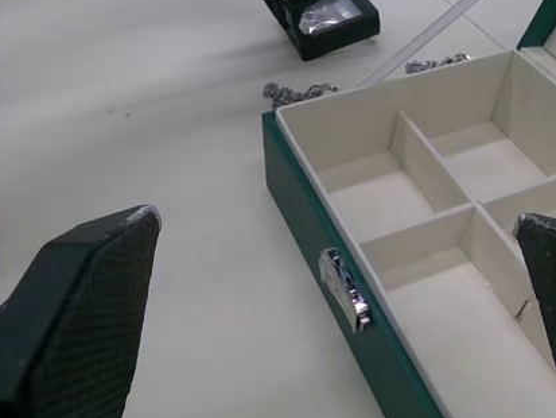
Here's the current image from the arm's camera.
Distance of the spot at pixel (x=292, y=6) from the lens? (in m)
0.381
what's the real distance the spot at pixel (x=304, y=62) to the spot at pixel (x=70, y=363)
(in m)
0.370
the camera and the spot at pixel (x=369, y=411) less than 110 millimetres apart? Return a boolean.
false
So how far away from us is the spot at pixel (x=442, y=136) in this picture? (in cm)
34.6
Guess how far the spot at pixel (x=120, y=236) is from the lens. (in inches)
3.3
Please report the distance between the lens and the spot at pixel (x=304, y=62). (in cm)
40.8
